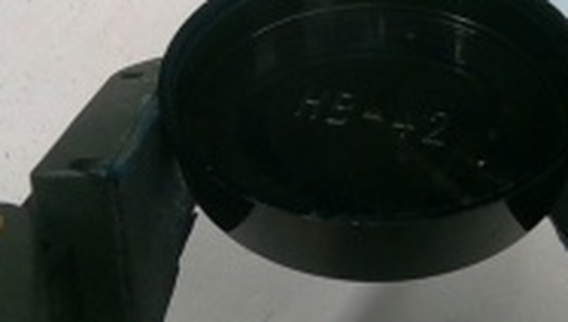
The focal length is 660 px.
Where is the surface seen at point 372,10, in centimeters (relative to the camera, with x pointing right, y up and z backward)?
(1.5, 2.6, -11.1)

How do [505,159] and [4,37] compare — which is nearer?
[505,159]

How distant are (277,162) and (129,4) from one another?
0.340 ft

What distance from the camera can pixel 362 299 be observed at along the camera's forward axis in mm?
134

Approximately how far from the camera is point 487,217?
0.078 m

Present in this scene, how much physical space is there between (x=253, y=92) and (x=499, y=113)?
3.9 cm

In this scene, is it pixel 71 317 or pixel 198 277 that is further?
pixel 198 277

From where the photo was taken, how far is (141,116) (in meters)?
0.089

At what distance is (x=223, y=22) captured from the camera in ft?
0.346

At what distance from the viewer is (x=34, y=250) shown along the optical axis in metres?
0.072

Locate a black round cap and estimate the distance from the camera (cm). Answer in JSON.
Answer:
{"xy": [378, 132], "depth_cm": 10.0}

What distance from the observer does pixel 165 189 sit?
93 millimetres

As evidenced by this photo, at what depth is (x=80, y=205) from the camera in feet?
0.250

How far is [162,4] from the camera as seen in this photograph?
181 millimetres

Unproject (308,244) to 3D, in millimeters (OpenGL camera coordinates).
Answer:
(3, -10, -80)

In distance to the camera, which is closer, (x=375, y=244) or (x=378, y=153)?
(x=375, y=244)

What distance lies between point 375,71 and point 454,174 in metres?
0.024
